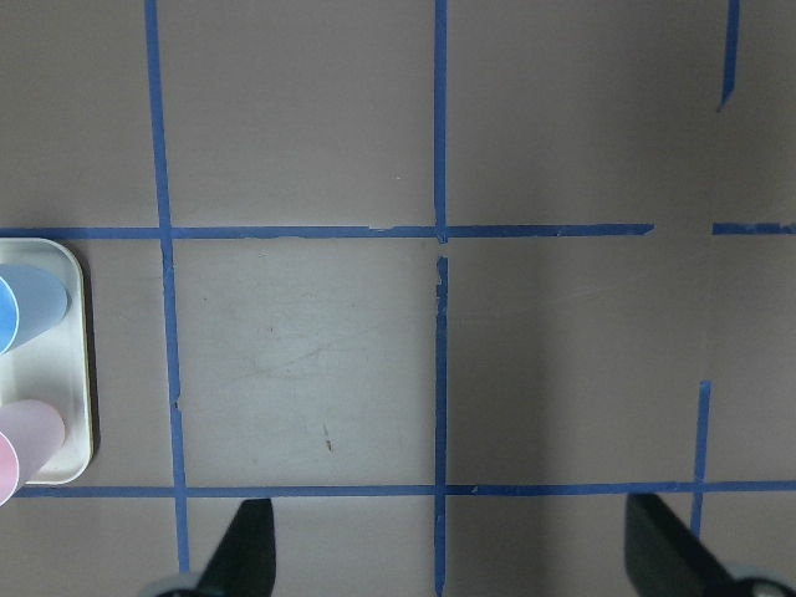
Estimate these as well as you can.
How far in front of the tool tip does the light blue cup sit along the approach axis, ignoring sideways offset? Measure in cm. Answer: 29.0 cm
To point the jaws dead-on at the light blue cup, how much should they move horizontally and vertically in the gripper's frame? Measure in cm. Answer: 30.0 cm left, 2.6 cm up
